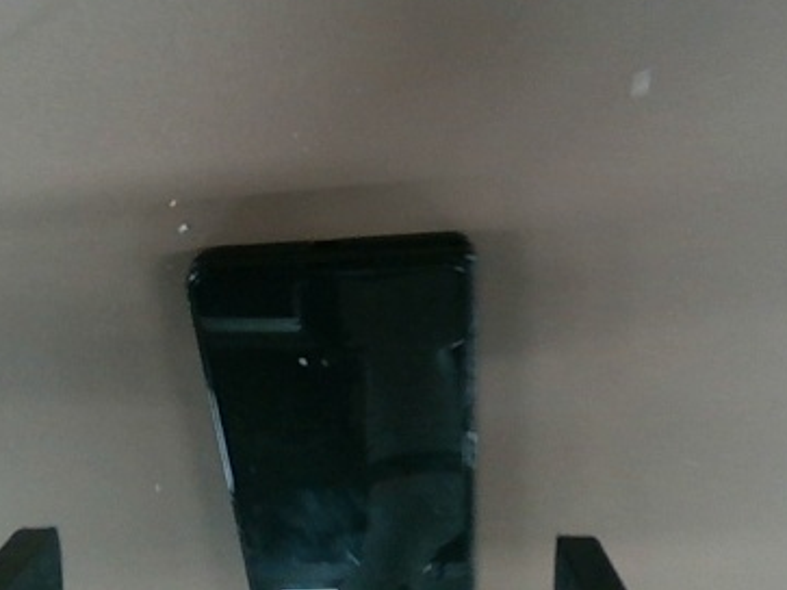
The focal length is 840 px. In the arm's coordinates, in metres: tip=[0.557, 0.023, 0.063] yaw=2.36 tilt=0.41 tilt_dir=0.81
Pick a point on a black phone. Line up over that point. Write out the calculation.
Black phone: at (334, 343)
Spot straight below the gripper: (324, 362)
Offset right in the picture ≈ 0.004 m
Offset up in the picture ≈ 0.006 m
Picture right, in the arm's axes = (cos(yaw), sin(yaw)) = (cos(2.36), sin(2.36)) = (-0.710, 0.704)
Picture up, in the arm's axes = (-sin(yaw), cos(yaw)) = (-0.704, -0.710)
Move = offset right * picture right + offset up * picture up = 0.004 * (-0.710, 0.704) + 0.006 * (-0.704, -0.710) = (-0.007, -0.001) m
New position = tip + move = (0.557, 0.023) + (-0.007, -0.001) = (0.550, 0.022) m
Length of the move = sqrt((-0.007)^2 + (-0.001)^2) = 0.007 m
Already lined up (within 0.02 m)? 0.007 < 0.02, so yes
